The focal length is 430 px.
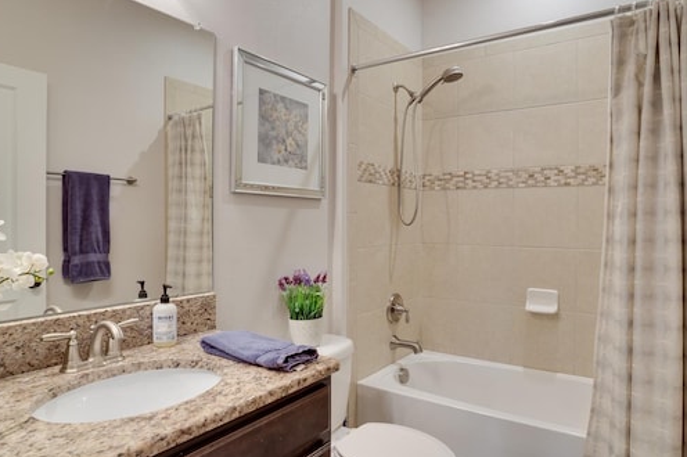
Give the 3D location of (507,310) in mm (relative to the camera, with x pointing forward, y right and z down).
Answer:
(2543, 973, 487)

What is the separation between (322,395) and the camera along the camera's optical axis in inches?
45.6

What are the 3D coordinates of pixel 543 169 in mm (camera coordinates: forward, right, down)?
(2426, 1135, -334)

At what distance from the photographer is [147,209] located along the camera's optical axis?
1.35 m

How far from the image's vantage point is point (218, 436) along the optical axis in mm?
878

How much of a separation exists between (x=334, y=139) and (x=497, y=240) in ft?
3.89

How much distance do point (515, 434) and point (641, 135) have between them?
132 cm

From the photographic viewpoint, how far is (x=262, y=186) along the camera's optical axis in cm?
171

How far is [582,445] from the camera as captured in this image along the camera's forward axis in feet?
5.73

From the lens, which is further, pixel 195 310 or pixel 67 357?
pixel 195 310

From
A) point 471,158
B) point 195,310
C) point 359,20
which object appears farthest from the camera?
point 471,158

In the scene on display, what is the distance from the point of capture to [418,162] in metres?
2.80

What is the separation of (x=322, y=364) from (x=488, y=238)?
1.74m

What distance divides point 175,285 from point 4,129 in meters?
0.61

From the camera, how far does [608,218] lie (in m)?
1.69

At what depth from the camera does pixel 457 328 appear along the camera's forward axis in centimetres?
272

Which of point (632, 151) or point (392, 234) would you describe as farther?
point (392, 234)

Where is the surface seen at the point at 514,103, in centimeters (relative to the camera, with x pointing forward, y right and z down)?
(250, 100, -73)

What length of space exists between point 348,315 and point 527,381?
3.74ft

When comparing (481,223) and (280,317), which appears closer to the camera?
(280,317)

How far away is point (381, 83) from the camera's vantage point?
2.40 metres

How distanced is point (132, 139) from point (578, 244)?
7.18ft

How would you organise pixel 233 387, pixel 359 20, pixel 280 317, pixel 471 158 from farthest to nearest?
pixel 471 158
pixel 359 20
pixel 280 317
pixel 233 387
